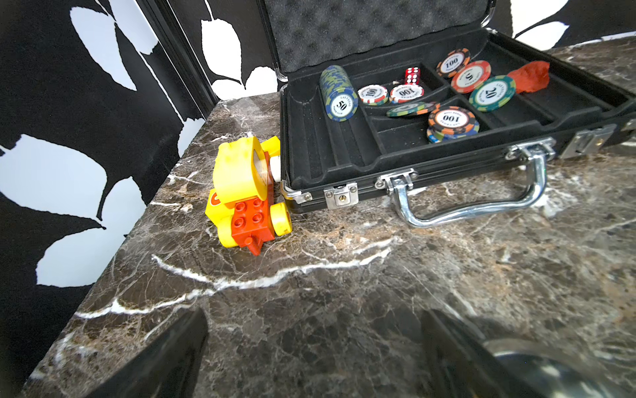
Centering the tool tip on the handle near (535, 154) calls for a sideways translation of 16.9 centimetres right.
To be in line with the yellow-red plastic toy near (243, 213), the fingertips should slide 5.9 centimetres left.
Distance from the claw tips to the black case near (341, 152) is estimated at 17.4 centimetres.
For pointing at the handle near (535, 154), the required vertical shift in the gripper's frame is up.
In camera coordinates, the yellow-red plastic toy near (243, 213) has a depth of 19.3 centimetres.
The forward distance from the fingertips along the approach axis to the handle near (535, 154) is 10.0 centimetres.
